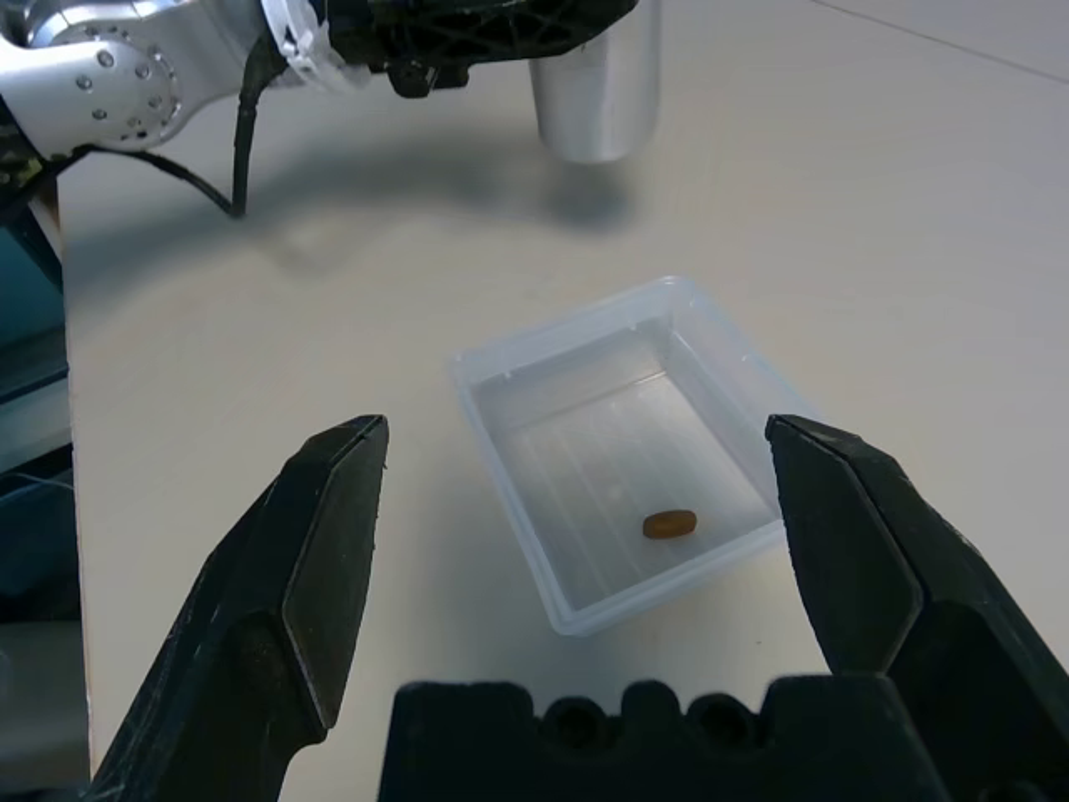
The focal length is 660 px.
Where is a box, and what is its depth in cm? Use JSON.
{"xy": [627, 451], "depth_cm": 27.6}
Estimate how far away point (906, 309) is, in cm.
30.4
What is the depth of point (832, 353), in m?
0.29
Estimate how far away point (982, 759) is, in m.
0.07
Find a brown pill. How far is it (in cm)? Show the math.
Location: (670, 523)
Endpoints: (643, 524), (695, 524)
Apparent span = 695 - 643 = 52 px
Physical span ~ 1.9 cm
Depth = focal length * physical span / apparent span = 660 * 1.9 / 52 = 24.1 cm
